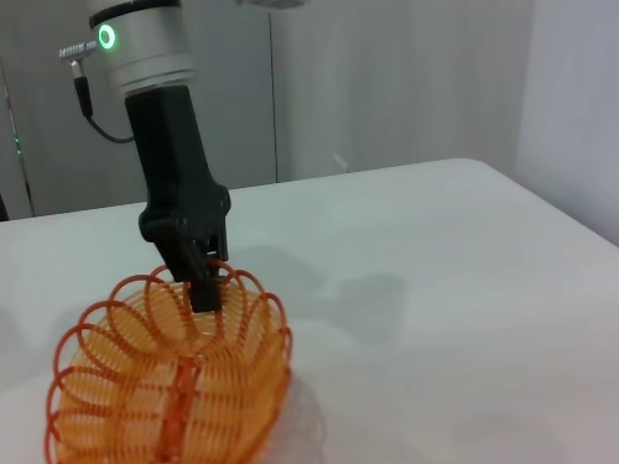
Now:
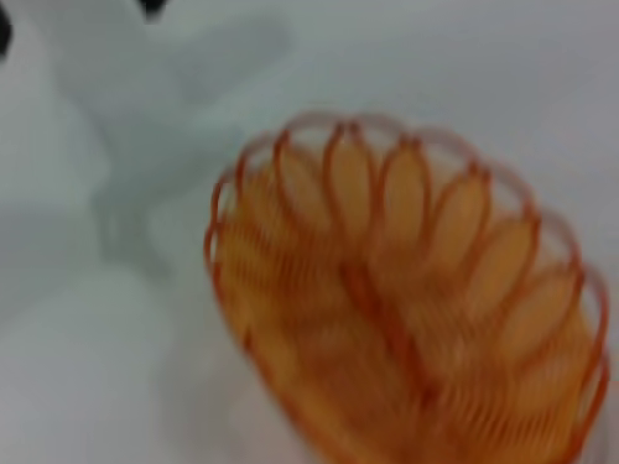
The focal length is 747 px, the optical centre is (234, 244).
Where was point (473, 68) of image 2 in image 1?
[527, 369]
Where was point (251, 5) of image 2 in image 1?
[324, 294]
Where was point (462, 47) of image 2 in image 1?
[516, 349]
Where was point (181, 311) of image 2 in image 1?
out of view
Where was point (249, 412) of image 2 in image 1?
out of view
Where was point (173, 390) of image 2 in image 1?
out of view
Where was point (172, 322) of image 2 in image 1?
out of view
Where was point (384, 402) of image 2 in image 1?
out of view
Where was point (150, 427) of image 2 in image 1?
out of view
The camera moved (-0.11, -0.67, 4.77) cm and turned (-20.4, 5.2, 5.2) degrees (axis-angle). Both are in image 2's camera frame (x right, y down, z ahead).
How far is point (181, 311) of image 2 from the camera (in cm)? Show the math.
Match in image 1: out of view, so can't triangulate
Depth ≈ 36.6 cm
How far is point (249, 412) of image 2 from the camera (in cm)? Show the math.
Match in image 1: out of view, so can't triangulate
Depth ≈ 32.8 cm
